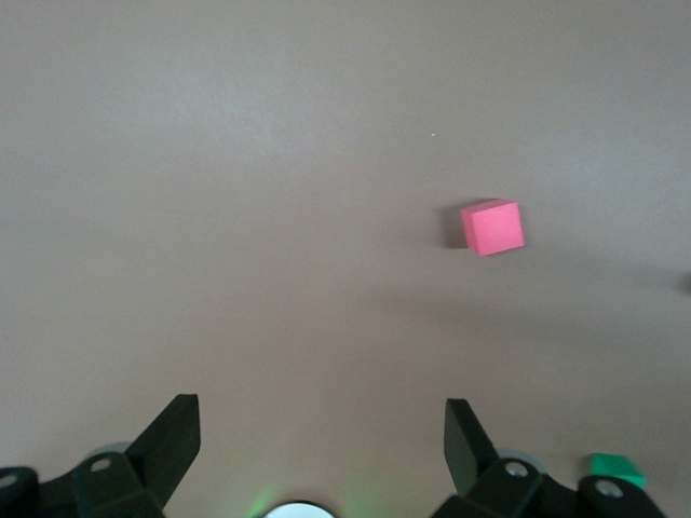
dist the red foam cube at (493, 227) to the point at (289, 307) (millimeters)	316
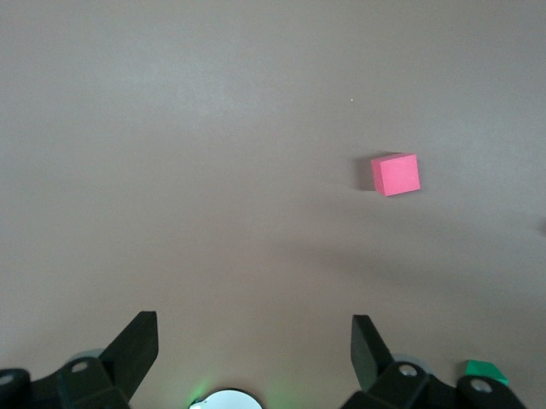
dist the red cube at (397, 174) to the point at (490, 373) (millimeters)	454
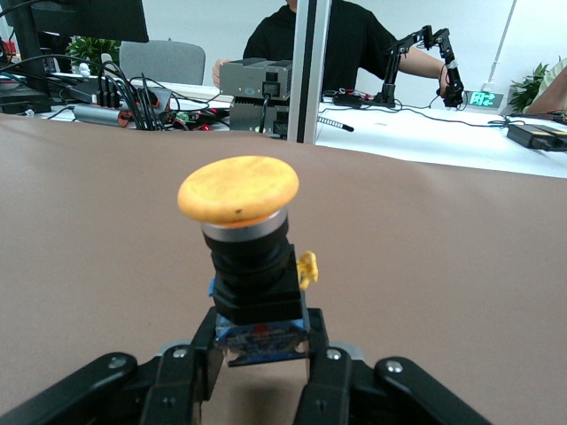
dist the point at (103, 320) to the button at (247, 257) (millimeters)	136
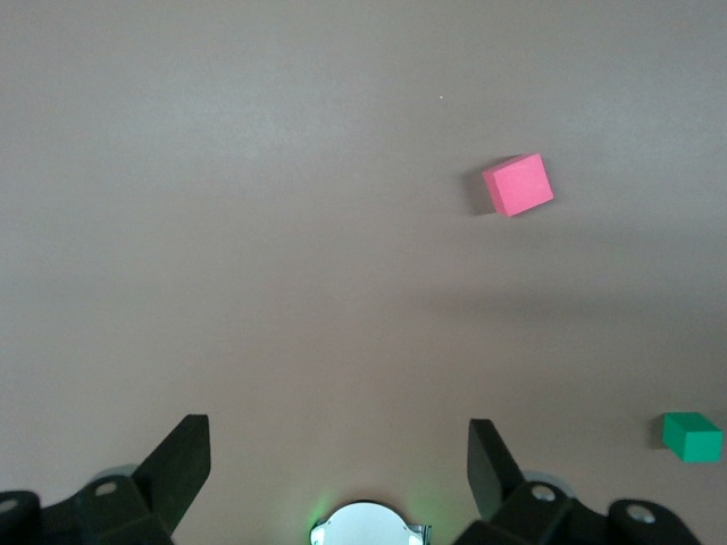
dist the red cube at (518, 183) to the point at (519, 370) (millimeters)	287
